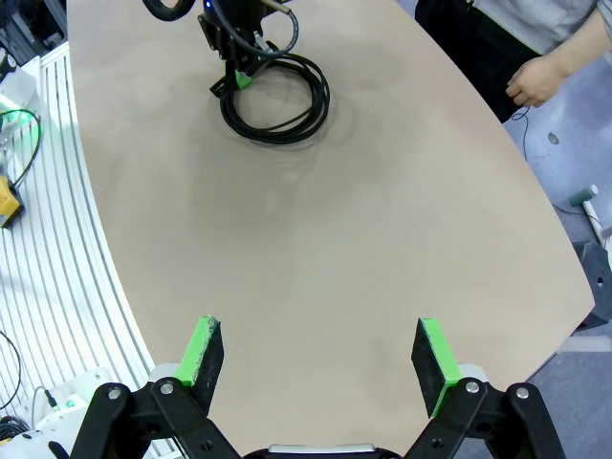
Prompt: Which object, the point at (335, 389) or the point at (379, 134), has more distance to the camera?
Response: point at (379, 134)

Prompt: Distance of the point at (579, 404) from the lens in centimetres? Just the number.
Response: 118.8

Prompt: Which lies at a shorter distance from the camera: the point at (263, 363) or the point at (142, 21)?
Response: point at (263, 363)

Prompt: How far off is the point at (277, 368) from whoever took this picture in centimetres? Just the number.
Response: 37.6

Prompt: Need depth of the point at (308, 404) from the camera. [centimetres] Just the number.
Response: 36.8

